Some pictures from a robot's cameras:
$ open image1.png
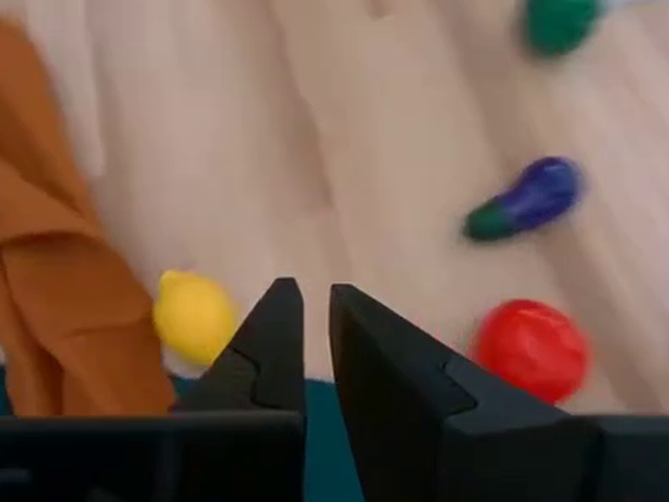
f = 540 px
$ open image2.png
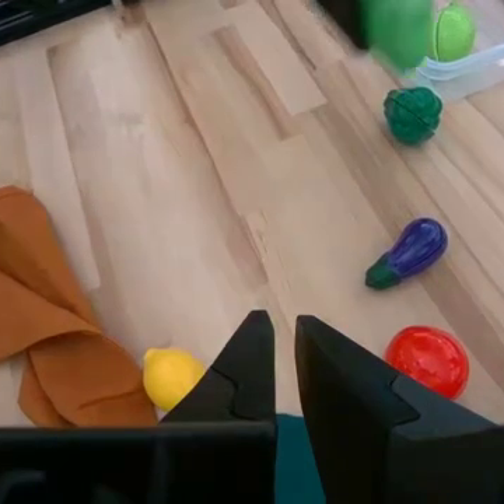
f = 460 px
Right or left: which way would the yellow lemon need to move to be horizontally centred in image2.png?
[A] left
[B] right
B
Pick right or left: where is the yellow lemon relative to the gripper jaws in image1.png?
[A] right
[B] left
B
